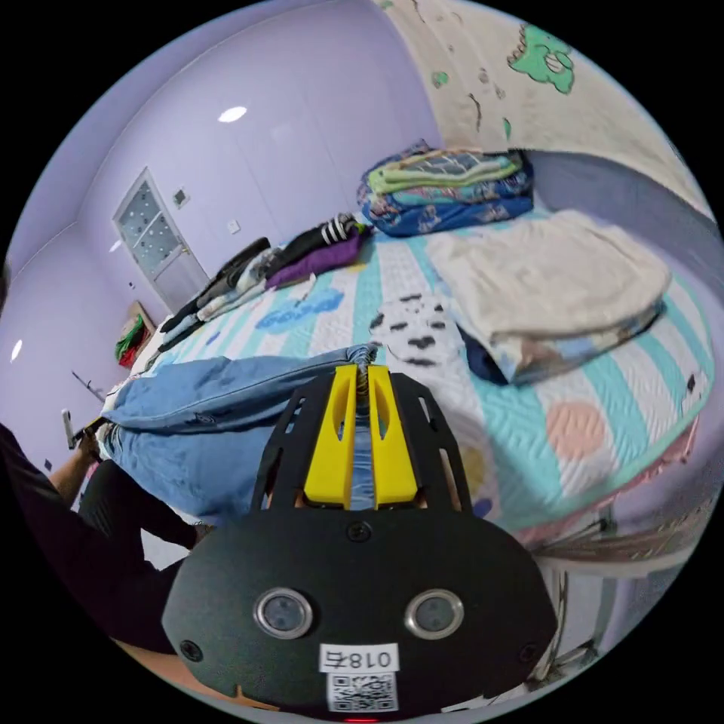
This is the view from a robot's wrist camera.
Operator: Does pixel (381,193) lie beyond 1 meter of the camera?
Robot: no
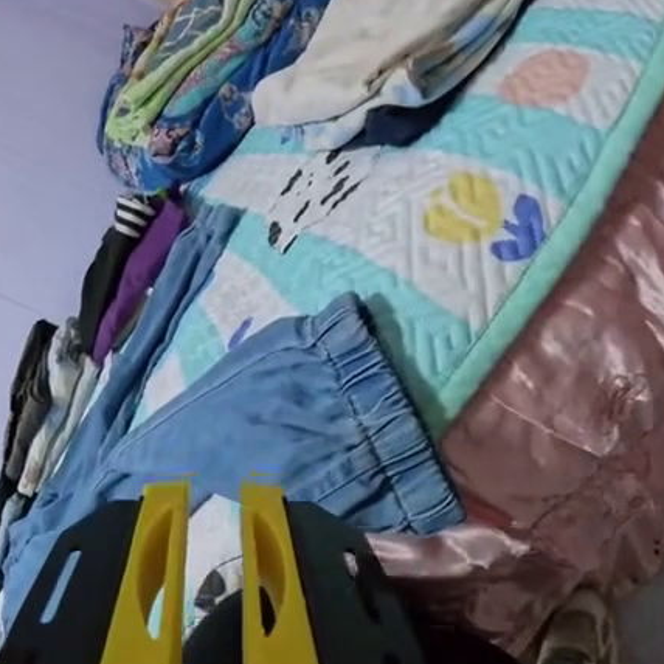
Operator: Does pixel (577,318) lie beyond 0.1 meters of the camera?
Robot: yes
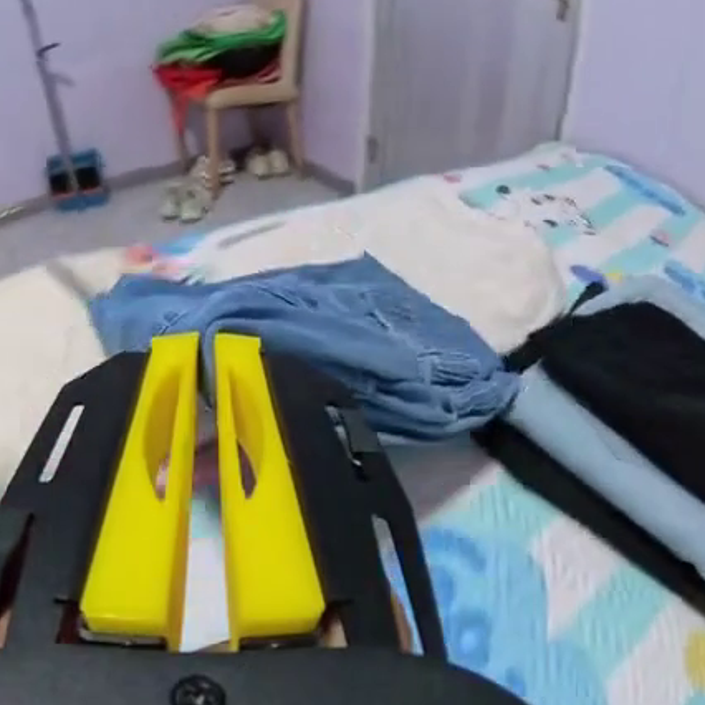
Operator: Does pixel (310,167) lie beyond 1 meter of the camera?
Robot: yes
